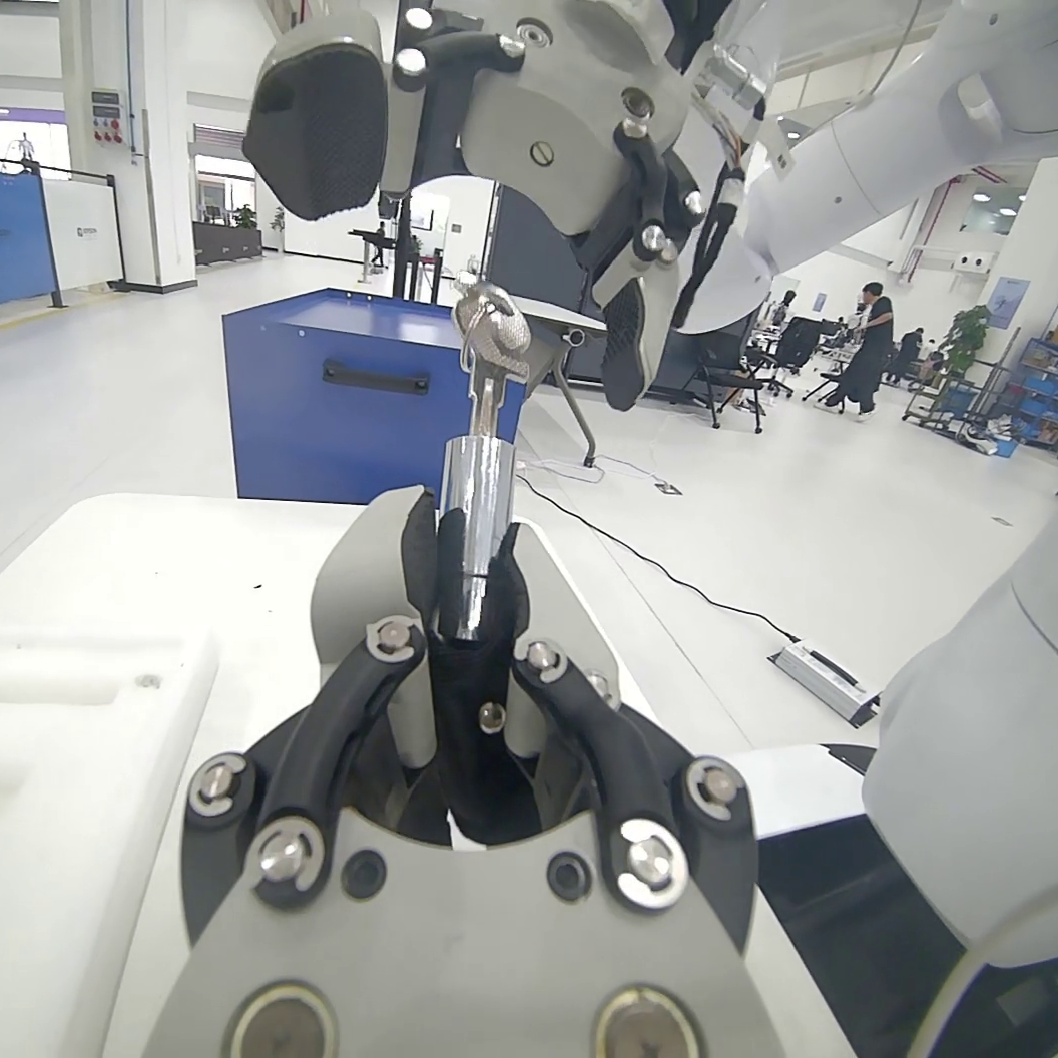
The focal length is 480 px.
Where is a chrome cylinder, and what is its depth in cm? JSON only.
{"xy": [480, 464], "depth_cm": 11.9}
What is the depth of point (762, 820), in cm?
60.4
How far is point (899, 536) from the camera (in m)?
2.577
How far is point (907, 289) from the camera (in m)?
5.936
